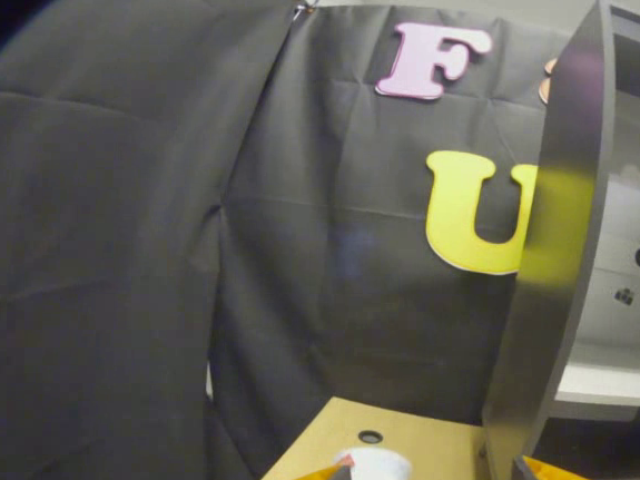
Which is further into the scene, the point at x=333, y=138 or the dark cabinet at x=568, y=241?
point at x=333, y=138
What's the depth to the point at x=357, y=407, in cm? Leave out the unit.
87.4
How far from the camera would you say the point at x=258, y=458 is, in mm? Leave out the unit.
976
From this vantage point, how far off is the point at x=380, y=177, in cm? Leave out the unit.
90.4
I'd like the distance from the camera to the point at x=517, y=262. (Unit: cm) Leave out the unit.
75.8
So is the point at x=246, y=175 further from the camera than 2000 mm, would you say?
no
